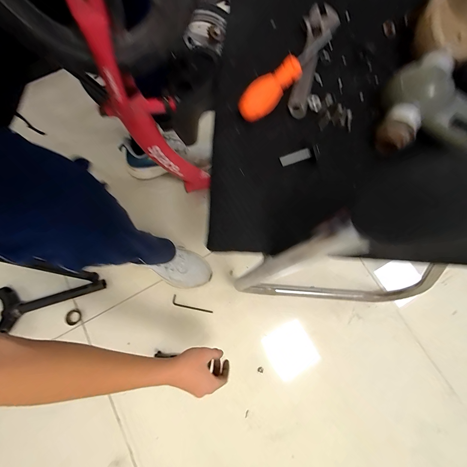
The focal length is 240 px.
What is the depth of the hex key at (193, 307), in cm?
70.5
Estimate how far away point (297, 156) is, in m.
0.294
